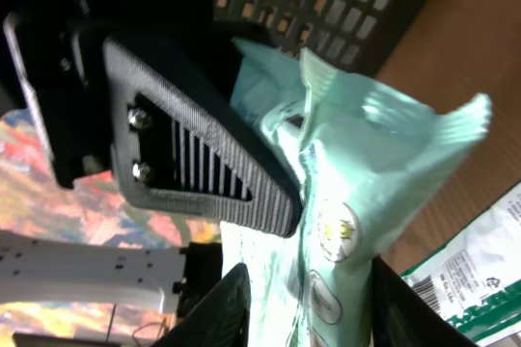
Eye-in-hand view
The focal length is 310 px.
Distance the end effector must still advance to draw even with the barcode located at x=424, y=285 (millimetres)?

Something like 123 millimetres.

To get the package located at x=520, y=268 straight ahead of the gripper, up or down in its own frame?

You'd move down.

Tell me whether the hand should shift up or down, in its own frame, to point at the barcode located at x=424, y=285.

It's down.

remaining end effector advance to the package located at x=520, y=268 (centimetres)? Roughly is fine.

Roughly 8 centimetres.

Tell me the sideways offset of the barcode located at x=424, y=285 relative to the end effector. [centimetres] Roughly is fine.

It comes to 10 centimetres right.

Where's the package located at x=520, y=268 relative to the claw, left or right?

right

